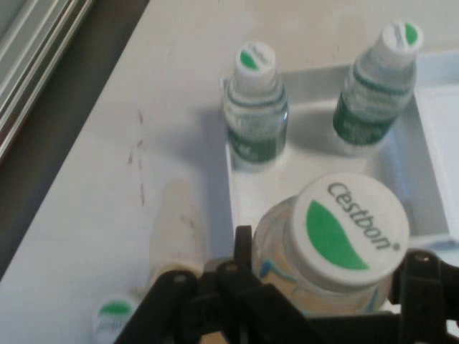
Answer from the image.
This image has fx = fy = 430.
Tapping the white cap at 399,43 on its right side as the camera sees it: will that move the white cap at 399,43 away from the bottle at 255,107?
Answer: no
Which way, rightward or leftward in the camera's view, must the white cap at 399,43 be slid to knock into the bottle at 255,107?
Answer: leftward
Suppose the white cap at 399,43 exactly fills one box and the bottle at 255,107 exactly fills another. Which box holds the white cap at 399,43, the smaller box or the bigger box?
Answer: the smaller box
